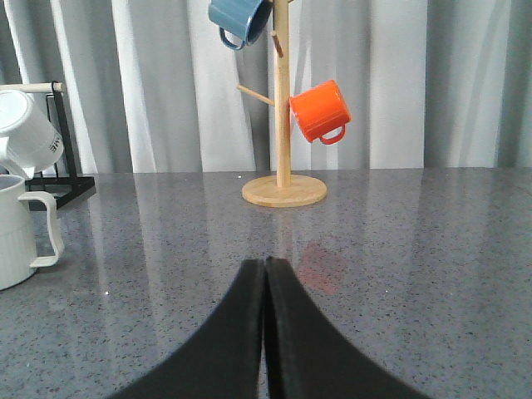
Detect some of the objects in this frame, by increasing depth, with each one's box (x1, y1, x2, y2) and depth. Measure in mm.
orange mug: [289, 80, 352, 145], 566 mm
white mug: [0, 90, 64, 180], 573 mm
wooden mug tree: [238, 0, 327, 208], 624 mm
black metal rack: [26, 81, 96, 210], 686 mm
white curtain: [0, 0, 532, 173], 758 mm

